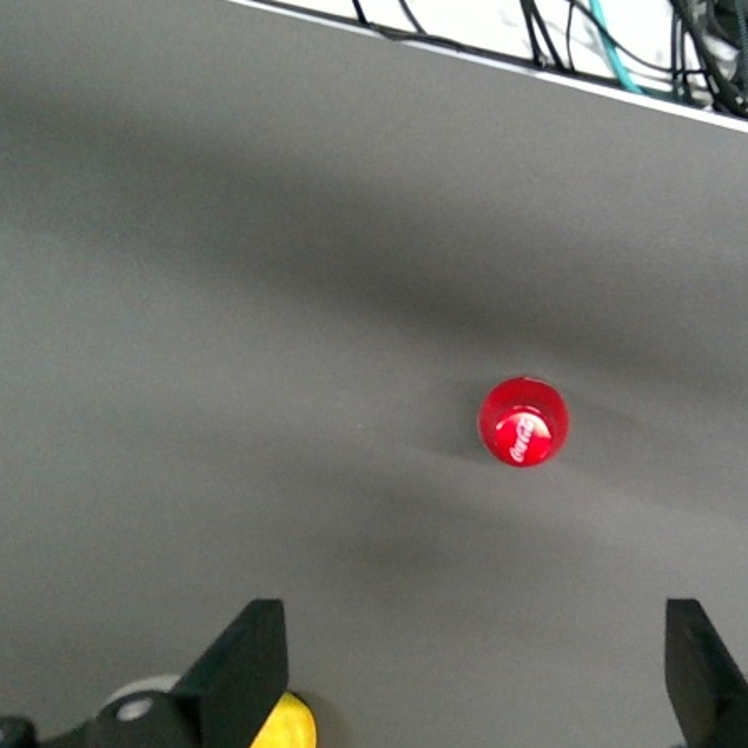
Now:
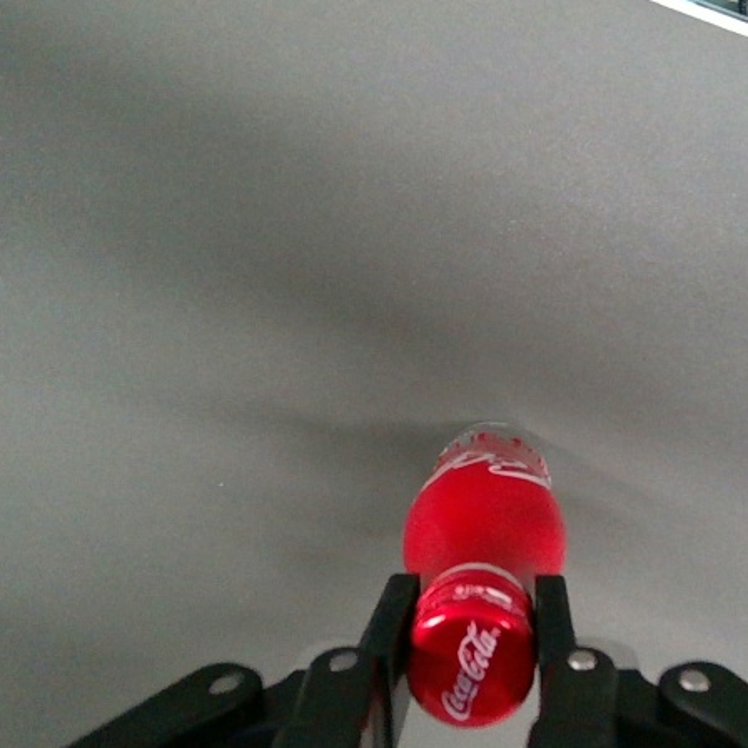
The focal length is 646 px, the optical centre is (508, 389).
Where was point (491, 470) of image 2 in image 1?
[532, 377]
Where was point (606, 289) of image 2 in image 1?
[599, 283]
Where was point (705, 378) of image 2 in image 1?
[669, 336]
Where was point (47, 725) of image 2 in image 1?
[257, 588]
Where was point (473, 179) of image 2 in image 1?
[509, 219]
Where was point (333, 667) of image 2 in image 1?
on the gripper
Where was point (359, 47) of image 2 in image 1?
[433, 143]
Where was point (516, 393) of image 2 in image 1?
[546, 354]
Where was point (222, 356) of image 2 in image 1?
[357, 342]
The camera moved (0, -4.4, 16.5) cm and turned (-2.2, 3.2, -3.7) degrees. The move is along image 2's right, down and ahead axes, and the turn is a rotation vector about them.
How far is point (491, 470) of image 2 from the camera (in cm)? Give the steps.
Match in image 1: (532, 377)
Lens distortion: small
With the camera's turn undone = (532, 377) rotated by (2.2, -3.2, 3.7) degrees = (497, 353)
Parallax in y = 353 - 470 = -117 px
Pixels from centre = 353 - 389 = -36 px
Depth = (focal length × move down - pixels from centre × move ahead) / parallax = (646 × (-4.4) - (-36) × 16.5) / (-117) = (-2842.4 - (-594)) / (-117) = -2248.4 / (-117) = 19.2 cm
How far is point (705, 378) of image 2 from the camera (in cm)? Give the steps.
Match in image 1: (669, 336)
Lens distortion: small
With the camera's turn undone = (669, 336) rotated by (2.2, -3.2, 3.7) degrees = (636, 321)
Parallax in x = 636 - 705 = -69 px
Pixels from centre = 636 - 508 = 128 px
Depth = (focal length × move right - pixels from centre × move ahead) / parallax = (646 × 0 - 128 × 16.5) / (-69) = (0 - 2112) / (-69) = -2112 / (-69) = 30.6 cm
